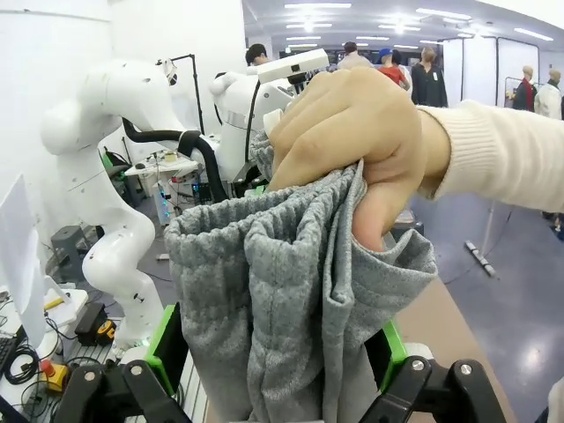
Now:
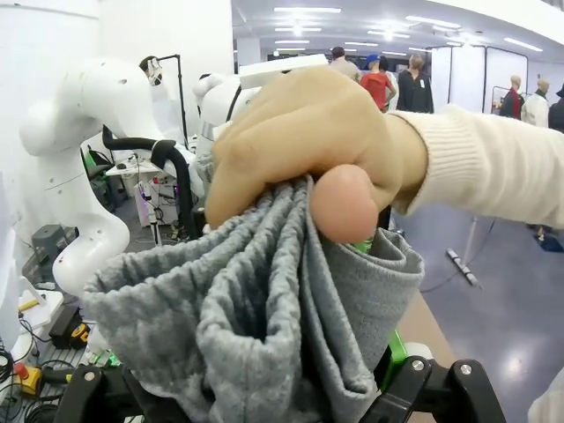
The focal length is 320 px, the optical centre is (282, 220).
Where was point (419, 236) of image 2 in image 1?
[437, 229]
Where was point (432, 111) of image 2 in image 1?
[447, 103]
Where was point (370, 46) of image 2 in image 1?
[381, 40]
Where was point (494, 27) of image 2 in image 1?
[504, 18]
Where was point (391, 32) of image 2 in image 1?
[402, 25]
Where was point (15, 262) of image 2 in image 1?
[39, 261]
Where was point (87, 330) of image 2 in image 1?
[113, 326]
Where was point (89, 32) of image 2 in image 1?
[101, 35]
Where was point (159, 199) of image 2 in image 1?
[178, 198]
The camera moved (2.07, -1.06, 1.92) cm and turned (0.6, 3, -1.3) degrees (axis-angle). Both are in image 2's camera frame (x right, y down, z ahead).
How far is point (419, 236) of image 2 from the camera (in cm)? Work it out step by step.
Same point in image 1: (437, 229)
Lens distortion: too large to triangulate
Estimated depth: about 274.2 cm
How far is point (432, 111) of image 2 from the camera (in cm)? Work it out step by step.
Same point in image 1: (447, 103)
Lens distortion: too large to triangulate
Estimated depth: about 405.4 cm
